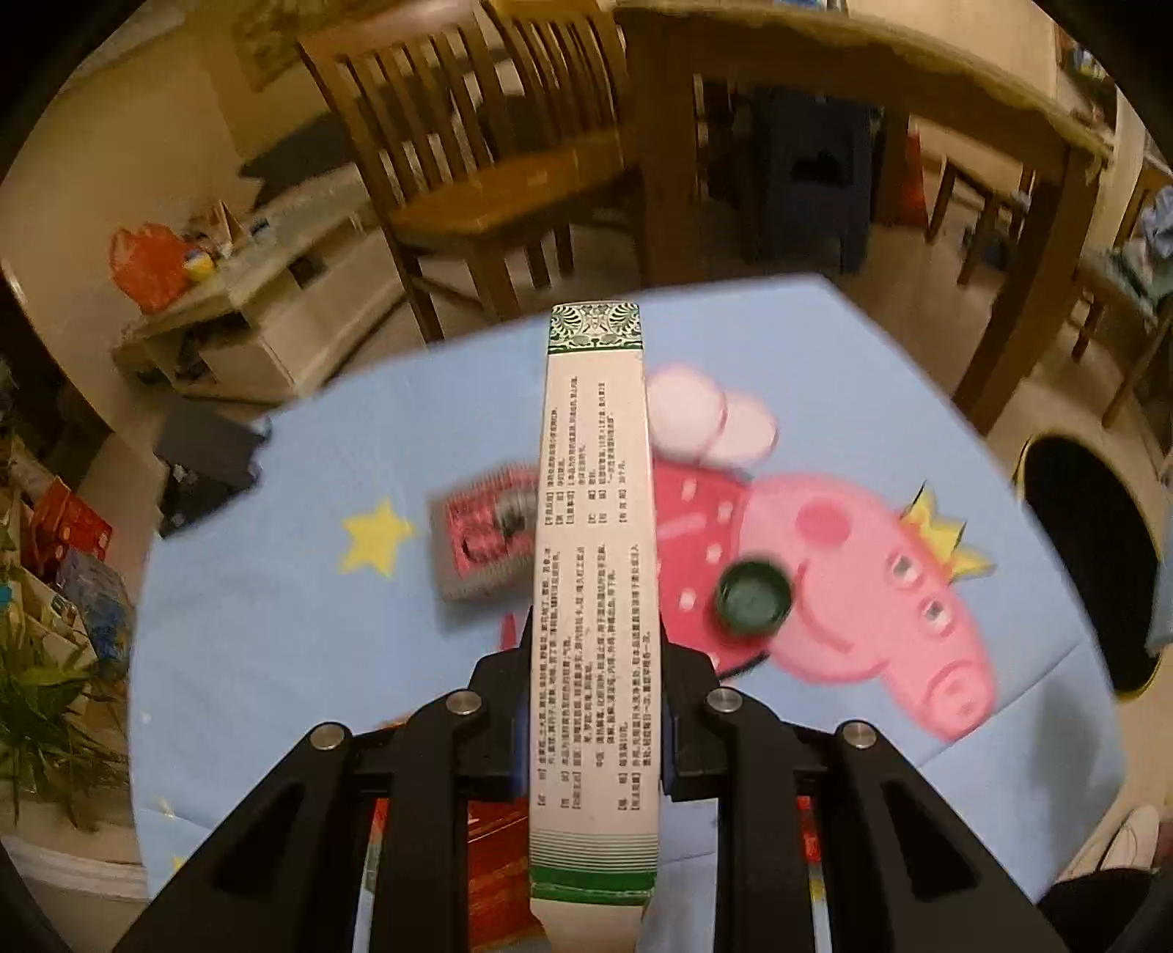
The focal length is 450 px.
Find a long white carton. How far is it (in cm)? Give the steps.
Location: (596, 558)
Edge pixels: (531, 626), (659, 627)
Span in pixels = √((659 - 531)² + (627 - 626)²) = 128 px
Actual span ≈ 2.2 cm
Depth = focal length · actual span / span in pixels = 450 · 2.2 / 128 = 7.7 cm
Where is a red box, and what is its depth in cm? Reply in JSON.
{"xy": [499, 873], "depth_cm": 12.7}
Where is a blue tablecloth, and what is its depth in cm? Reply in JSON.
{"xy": [279, 646], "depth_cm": 20.0}
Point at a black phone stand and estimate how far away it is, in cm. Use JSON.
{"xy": [210, 470], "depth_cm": 25.2}
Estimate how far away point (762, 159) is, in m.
0.913
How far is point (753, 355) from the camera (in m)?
0.261
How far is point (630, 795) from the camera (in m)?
0.064
